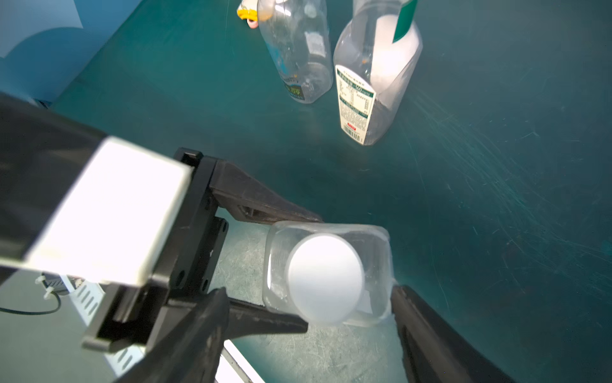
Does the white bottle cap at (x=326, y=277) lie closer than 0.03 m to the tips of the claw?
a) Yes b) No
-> a) Yes
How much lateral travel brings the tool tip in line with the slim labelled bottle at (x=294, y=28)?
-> left: 1.4 cm
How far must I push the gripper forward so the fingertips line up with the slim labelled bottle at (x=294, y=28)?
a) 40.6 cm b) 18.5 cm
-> b) 18.5 cm
